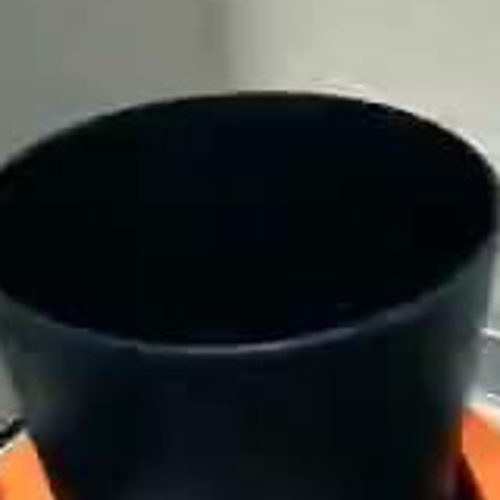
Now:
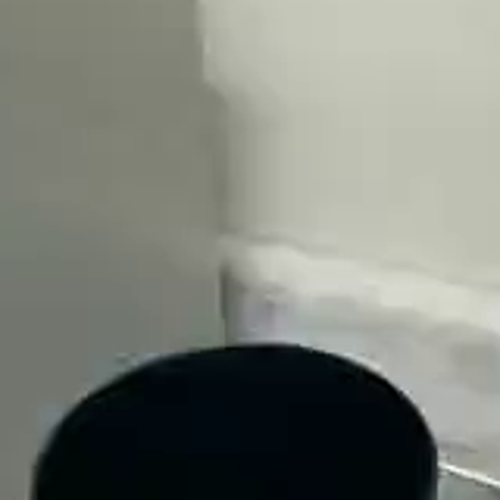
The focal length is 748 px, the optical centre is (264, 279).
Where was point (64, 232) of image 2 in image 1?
[17, 25]
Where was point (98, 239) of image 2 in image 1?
[59, 41]
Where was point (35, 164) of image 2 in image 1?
out of view
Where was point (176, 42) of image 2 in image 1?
out of view
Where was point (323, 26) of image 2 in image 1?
out of view
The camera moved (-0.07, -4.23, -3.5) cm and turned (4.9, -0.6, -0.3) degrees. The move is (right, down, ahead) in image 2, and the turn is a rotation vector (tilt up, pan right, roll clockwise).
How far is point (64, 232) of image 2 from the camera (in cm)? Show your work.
In image 1: (17, 25)
Lens distortion: small
Corrected for the turn = (17, 25) rotated by (-4.9, 0.6, 0.3) degrees = (33, 94)
Disparity in y = 94 - 232 = -138 px
Pixels from centre = 94 - 279 = -185 px
Depth = (focal length * move down - pixels from centre * move ahead) / disparity = (748 * (-4.23) - (-185) * (-3.5)) / (-138) = (-3164.04 - 647.5) / (-138) = -3811.54 / (-138) = 27.6 cm
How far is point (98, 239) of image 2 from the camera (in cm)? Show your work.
In image 1: (59, 41)
Lens distortion: small
Corrected for the turn = (59, 41) rotated by (-4.9, 0.6, 0.3) degrees = (73, 109)
Disparity in y = 109 - 239 = -130 px
Pixels from centre = 109 - 279 = -170 px
Depth = (focal length * move down - pixels from centre * move ahead) / disparity = (748 * (-4.23) - (-170) * (-3.5)) / (-130) = (-3164.04 - 595) / (-130) = -3759.04 / (-130) = 28.9 cm
